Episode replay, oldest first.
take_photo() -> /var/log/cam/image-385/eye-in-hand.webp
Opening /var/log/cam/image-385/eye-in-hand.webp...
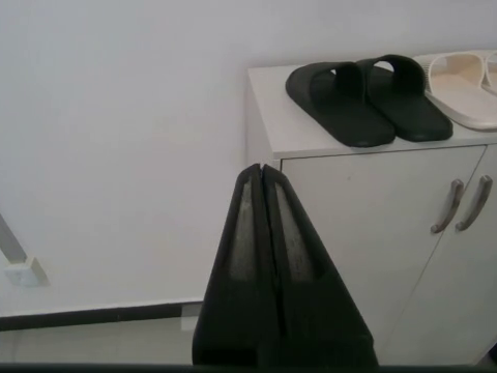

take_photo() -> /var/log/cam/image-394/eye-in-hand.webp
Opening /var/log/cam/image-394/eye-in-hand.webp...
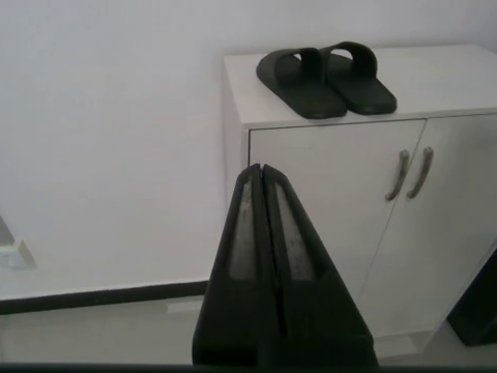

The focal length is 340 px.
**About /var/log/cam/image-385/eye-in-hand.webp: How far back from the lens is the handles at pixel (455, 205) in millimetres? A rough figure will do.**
Approximately 359 mm.

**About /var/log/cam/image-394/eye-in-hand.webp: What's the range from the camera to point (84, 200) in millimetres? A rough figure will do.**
Approximately 631 mm.

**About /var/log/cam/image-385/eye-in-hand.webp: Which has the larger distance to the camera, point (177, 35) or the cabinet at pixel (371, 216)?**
Point (177, 35).

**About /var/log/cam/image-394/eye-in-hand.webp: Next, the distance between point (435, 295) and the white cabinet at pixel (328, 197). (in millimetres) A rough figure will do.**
Approximately 362 mm.

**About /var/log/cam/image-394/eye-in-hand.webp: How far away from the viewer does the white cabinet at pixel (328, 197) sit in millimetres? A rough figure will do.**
Approximately 420 mm.

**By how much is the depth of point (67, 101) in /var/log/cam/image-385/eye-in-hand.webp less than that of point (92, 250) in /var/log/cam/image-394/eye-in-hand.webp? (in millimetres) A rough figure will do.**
240 mm.

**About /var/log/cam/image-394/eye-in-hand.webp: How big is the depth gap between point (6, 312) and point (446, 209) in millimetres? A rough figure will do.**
Approximately 303 mm.

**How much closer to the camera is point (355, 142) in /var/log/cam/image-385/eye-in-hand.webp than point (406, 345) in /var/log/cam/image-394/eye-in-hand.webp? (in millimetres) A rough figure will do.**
520 mm.

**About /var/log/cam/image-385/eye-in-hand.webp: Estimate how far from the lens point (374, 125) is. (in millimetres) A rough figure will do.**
Approximately 312 mm.

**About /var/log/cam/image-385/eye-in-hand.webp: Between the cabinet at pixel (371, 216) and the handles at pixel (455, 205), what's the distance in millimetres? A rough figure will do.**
Approximately 88 mm.

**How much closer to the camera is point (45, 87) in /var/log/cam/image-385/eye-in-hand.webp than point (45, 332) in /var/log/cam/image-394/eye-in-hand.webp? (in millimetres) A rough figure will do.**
311 mm.

